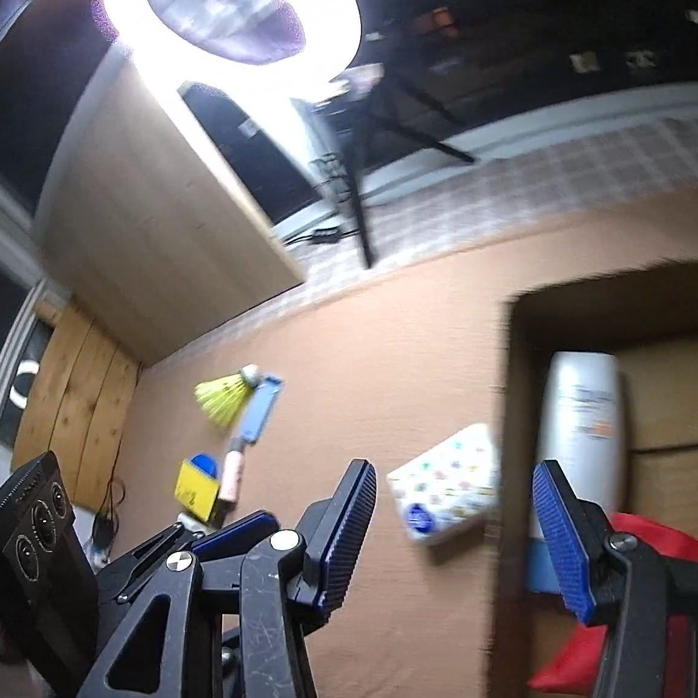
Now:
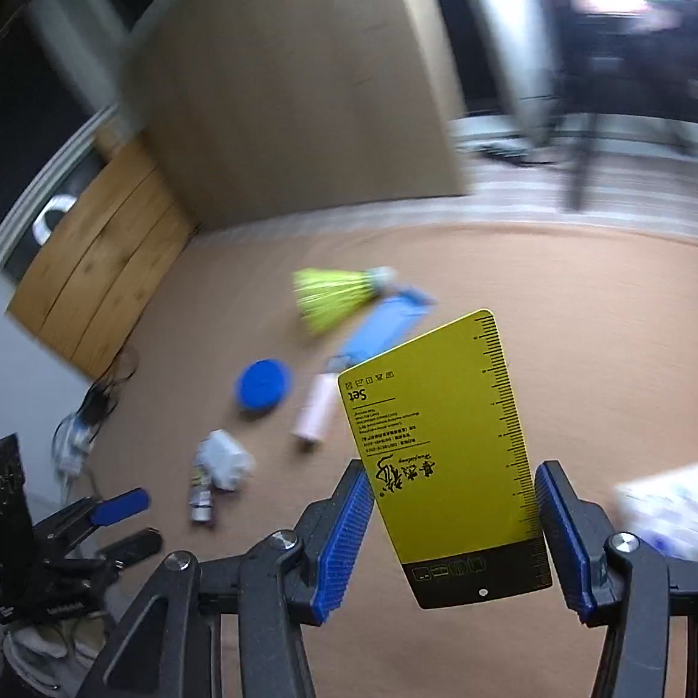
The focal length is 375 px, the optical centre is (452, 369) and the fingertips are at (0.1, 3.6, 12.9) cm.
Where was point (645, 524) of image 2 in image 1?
[408, 498]
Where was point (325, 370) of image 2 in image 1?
[231, 450]
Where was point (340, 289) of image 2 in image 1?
[225, 390]
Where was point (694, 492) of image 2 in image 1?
[433, 463]
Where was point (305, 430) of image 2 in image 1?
[224, 494]
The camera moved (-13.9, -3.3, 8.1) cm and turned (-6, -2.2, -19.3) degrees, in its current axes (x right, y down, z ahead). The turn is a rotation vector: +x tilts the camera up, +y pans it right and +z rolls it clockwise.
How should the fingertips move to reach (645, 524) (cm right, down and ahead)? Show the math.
Match in image 1: (408, 498)
Lens distortion: too large to triangulate
Depth by eye ~ 15.4 cm
Right of the camera ~ 9.4 cm
Down from the camera ~ 7.6 cm
From the fingertips = (right, down, depth) - fingertips = (9.4, 7.6, 15.4) - (0.1, 3.6, 12.9) = (9.3, 4.0, 2.5) cm
Between the fingers? no
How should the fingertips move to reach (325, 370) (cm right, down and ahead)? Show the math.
Match in image 1: (231, 450)
Lens distortion: too large to triangulate
Depth by eye ~ 28.3 cm
Right of the camera ~ -10.0 cm
Down from the camera ~ 0.1 cm
From the fingertips = (right, down, depth) - fingertips = (-10.0, 0.1, 28.3) - (0.1, 3.6, 12.9) = (-10.1, -3.5, 15.4) cm
Between the fingers? no
